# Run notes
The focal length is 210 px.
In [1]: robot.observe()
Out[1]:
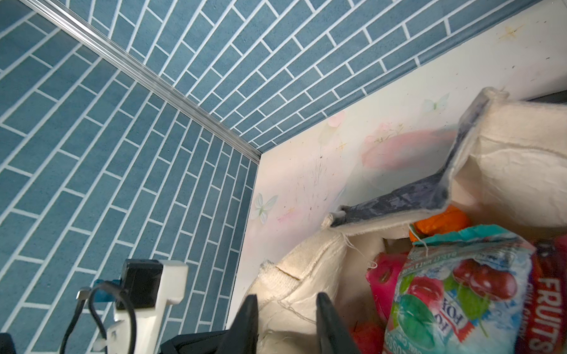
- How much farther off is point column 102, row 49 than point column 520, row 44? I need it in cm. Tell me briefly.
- By about 18.8 centimeters.
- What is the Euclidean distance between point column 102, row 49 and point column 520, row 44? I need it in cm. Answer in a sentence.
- I'd say 86.1 centimeters.
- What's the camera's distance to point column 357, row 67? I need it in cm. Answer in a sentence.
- Point column 357, row 67 sits about 51.9 centimeters away.
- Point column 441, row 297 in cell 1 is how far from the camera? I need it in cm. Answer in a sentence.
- It's 15.4 centimeters away.
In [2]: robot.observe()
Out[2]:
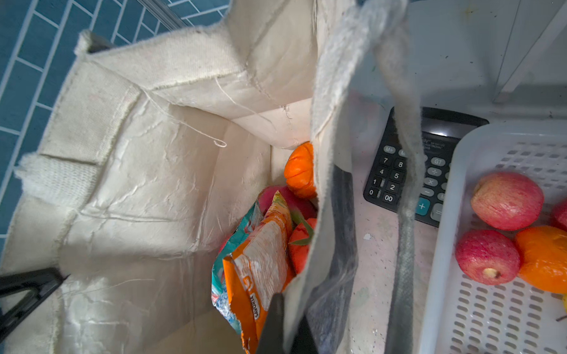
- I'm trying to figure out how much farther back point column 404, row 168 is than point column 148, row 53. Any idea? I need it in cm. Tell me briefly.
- Around 21.4 centimeters, I think.
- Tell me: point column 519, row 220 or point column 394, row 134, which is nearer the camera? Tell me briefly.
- Point column 519, row 220, by the look of it.
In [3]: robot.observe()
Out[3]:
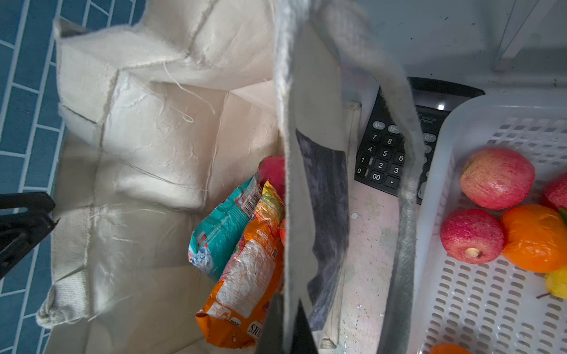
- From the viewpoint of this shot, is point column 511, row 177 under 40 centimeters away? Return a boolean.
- true
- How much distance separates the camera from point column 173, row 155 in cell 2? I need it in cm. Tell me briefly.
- Depth: 17.6 centimeters.
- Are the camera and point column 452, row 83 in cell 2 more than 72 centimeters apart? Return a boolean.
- false
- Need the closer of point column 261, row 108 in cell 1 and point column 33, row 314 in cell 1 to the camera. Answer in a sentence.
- Point column 33, row 314 in cell 1 is closer to the camera.
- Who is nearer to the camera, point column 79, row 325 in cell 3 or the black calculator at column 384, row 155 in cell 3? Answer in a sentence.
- Point column 79, row 325 in cell 3 is in front.
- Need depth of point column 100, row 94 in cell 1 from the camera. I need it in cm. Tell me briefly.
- Looks like 52.2 centimeters.
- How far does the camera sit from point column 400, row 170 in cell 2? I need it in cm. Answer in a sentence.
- The depth is 32.4 centimeters.
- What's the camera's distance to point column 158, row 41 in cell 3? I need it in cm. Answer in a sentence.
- I'd estimate 10.9 centimeters.
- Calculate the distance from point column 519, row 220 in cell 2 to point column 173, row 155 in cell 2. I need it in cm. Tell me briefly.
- Roughly 35.5 centimeters.
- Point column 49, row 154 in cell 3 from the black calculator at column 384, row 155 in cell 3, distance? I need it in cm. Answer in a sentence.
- The distance is about 68.8 centimeters.
